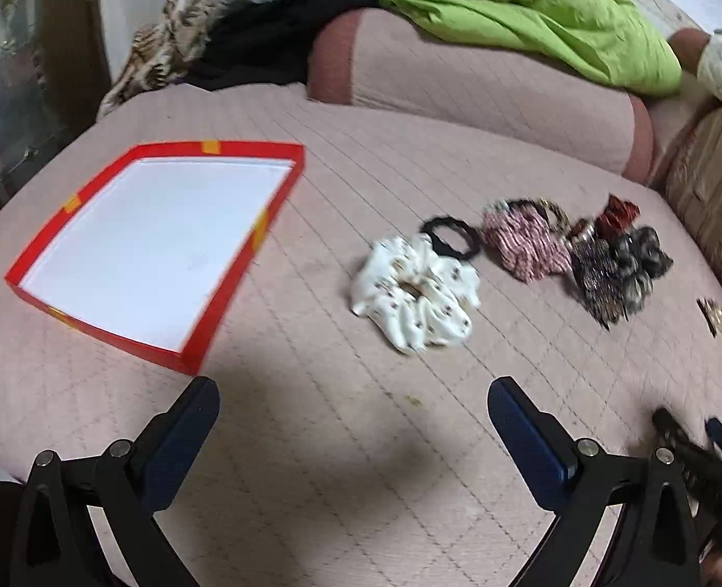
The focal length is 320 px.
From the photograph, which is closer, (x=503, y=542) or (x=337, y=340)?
(x=503, y=542)

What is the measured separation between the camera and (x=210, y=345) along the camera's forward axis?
0.623ft

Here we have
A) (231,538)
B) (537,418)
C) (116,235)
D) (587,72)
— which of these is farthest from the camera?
(587,72)

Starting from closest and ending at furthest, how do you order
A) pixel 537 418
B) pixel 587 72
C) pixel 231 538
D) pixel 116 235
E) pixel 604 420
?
pixel 537 418, pixel 231 538, pixel 604 420, pixel 116 235, pixel 587 72

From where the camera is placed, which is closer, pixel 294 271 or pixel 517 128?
pixel 294 271

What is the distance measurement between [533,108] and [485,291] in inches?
18.78

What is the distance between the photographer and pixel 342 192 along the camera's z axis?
31.5cm

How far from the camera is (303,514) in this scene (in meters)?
0.134

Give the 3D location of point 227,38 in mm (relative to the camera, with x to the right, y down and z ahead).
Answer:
(-304, -582, 504)

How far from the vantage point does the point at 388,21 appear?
1.490 feet

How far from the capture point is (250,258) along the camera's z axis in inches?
9.33

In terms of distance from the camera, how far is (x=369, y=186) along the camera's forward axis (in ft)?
1.070

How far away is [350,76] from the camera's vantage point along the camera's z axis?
1.654 ft

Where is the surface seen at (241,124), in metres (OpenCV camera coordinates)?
(-0.190, -0.268, 0.429)

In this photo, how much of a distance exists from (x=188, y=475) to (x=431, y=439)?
140 millimetres

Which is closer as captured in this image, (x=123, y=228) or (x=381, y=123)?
(x=123, y=228)

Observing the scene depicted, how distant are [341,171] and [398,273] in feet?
0.626

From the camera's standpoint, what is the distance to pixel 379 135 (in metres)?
0.419

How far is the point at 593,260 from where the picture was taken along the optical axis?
23.4 cm

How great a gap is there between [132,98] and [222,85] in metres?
0.315

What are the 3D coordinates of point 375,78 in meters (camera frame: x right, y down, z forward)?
(0.030, -0.403, 0.500)

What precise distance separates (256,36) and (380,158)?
47.2 centimetres

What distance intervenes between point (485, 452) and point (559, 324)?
0.136m
